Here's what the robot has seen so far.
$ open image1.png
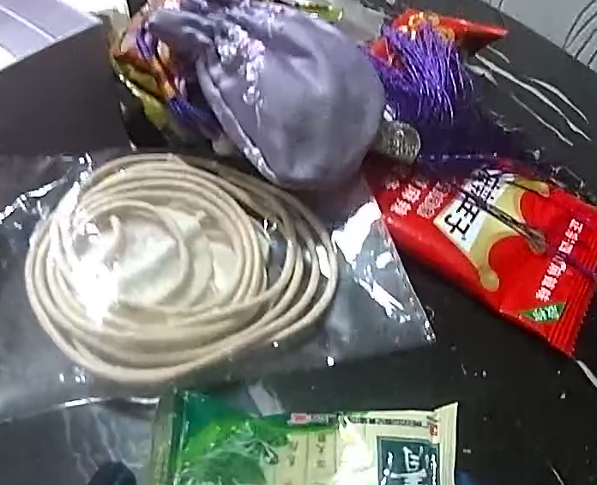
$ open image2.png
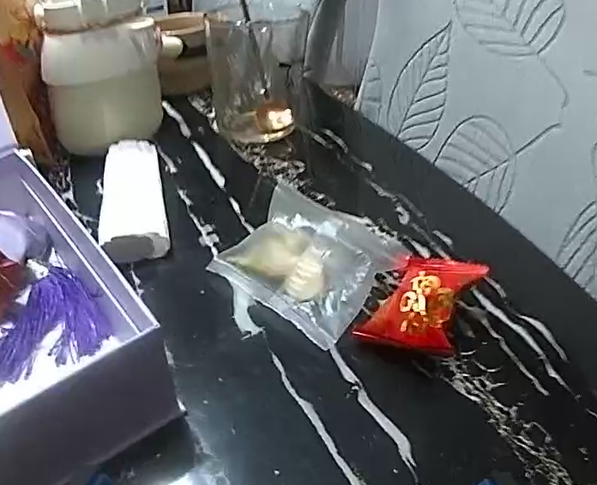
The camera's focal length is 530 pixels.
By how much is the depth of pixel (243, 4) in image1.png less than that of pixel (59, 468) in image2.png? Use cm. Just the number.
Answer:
3.9
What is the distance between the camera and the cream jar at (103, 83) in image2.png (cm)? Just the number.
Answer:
38.0
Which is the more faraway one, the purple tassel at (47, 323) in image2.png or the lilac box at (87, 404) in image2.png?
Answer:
purple tassel
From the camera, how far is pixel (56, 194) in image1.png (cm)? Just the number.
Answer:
14.5
